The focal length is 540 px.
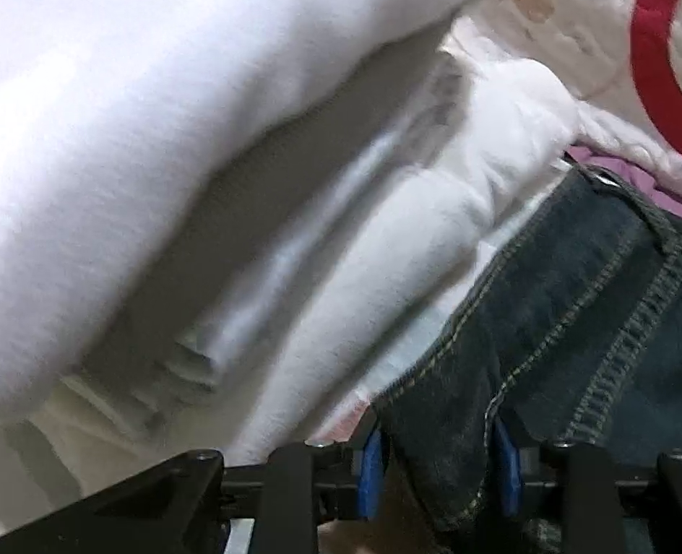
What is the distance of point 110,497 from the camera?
0.077 m

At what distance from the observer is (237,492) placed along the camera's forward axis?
0.090m

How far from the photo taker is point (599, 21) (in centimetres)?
37.2

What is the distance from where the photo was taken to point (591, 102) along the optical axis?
0.403 metres

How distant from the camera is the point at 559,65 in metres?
0.408

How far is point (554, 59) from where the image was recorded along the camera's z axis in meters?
0.409

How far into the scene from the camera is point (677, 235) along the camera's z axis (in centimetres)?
21.3

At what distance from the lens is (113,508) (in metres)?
0.075

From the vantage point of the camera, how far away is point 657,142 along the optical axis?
1.241 feet
